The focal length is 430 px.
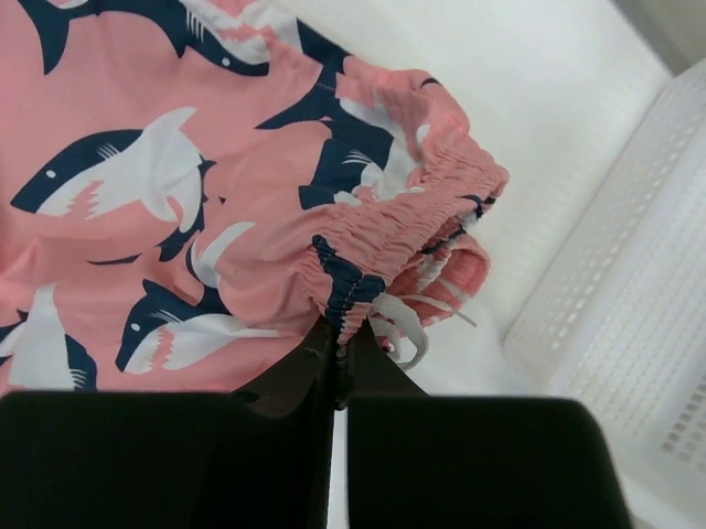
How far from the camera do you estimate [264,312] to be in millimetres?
171

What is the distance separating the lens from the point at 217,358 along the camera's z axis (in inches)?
7.70

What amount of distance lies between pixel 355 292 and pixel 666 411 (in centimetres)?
41.0

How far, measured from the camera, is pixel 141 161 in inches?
9.96

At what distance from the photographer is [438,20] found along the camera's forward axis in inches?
11.96

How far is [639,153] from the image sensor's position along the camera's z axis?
0.319 meters

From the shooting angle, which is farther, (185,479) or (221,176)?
(221,176)

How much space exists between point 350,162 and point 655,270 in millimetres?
305

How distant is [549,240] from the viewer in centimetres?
34.8

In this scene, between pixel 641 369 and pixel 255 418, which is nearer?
pixel 255 418

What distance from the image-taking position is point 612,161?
0.355 m

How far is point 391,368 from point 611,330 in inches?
14.05

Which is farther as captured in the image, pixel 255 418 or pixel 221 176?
pixel 221 176

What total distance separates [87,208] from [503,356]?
307mm

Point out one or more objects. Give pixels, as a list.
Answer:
- white drawstring [403,331]
- gathered elastic waistband [408,220]

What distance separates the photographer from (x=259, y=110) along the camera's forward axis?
0.265m

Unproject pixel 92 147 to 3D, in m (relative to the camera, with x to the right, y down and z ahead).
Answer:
(-0.153, -0.067, 0.246)

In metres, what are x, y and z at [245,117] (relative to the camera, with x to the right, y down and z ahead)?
(-0.070, -0.089, 0.264)
